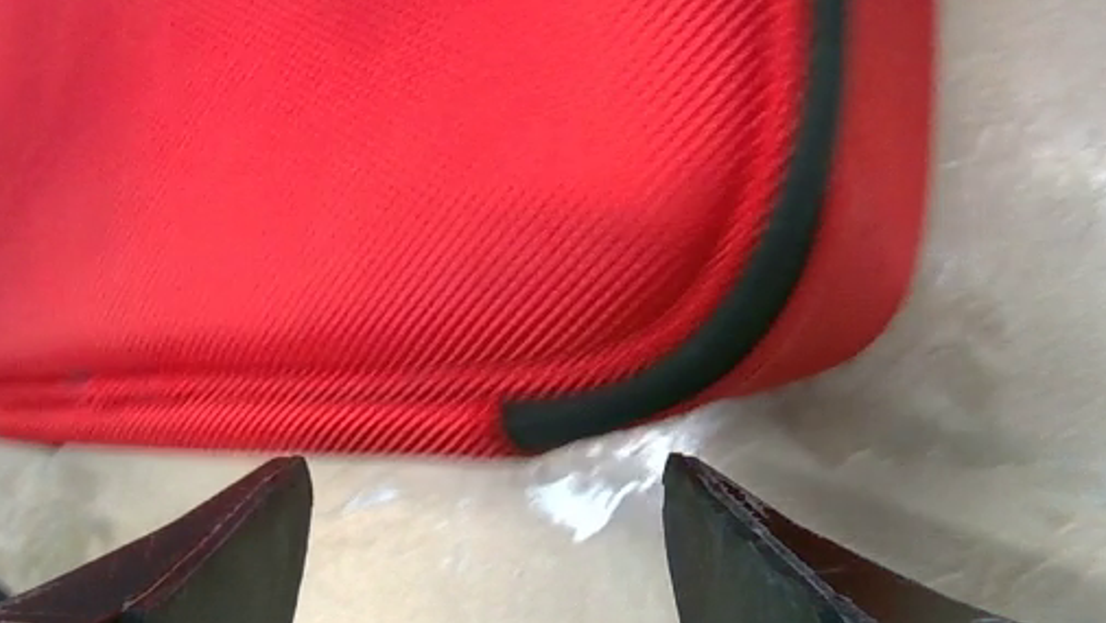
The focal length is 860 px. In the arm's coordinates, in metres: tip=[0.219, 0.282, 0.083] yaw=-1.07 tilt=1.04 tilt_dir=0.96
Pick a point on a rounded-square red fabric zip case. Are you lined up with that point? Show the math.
Rounded-square red fabric zip case: pixel (337, 143)
Going straight down, the gripper lands at: (652, 451)
Offset right in the image ≈ -0.016 m
Offset up in the image ≈ 0.057 m
Image right, in the arm's axes = (cos(yaw), sin(yaw)) = (cos(-1.07), sin(-1.07)) = (0.480, -0.877)
Image up, in the arm's axes = (-sin(yaw), cos(yaw)) = (0.877, 0.480)
Move = offset right × image right + offset up × image up = -0.016 × (0.480, -0.877) + 0.057 × (0.877, 0.480) = (0.042, 0.041) m
New position = tip + move = (0.219, 0.282) + (0.042, 0.041) = (0.261, 0.323) m
Length of the move = √(0.042² + 0.041²) = 0.059 m
Lined up (within 0.02 m)? 0.059 ≥ 0.02, so no
